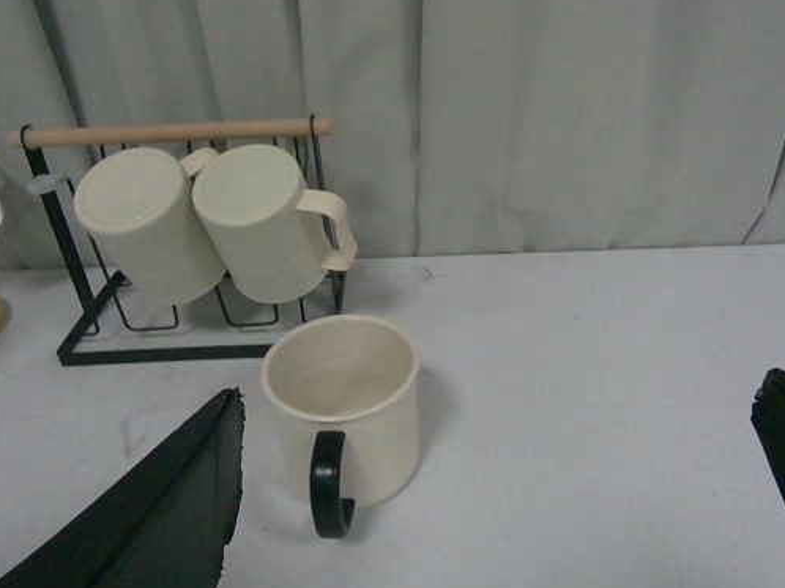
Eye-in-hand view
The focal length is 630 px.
From this photo, how wide is the cup at (339, 374) in centimeters? Roughly is fine.
Answer: 8 centimeters
Please, the length of the cup at (339, 374) in centimeters? Roughly is fine.
Answer: 12 centimeters
